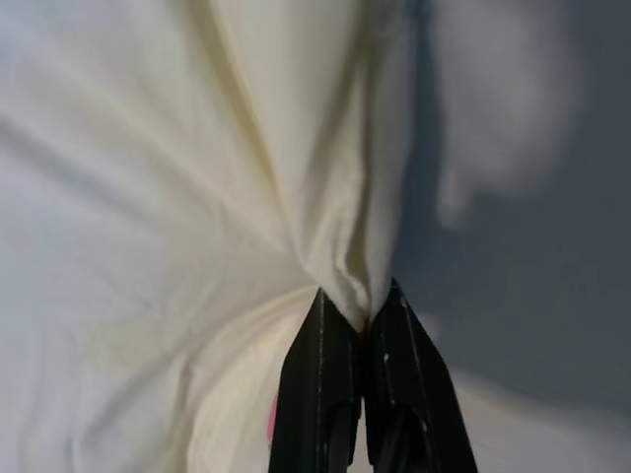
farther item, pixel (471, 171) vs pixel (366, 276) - pixel (471, 171)
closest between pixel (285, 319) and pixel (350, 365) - pixel (350, 365)
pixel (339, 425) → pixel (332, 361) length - 0.01 meters
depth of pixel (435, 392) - 0.07 meters
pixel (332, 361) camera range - 0.07 meters
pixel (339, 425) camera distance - 0.06 meters
